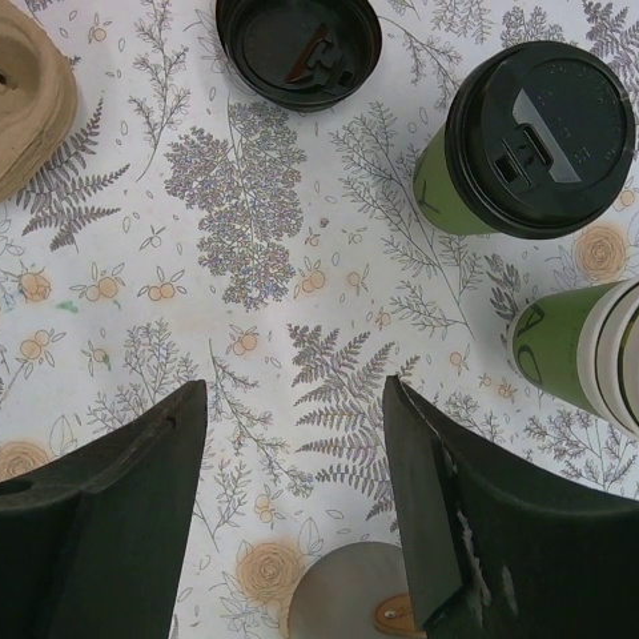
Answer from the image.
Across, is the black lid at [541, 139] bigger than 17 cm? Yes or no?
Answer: No
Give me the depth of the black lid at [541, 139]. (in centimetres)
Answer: ~23.2 cm
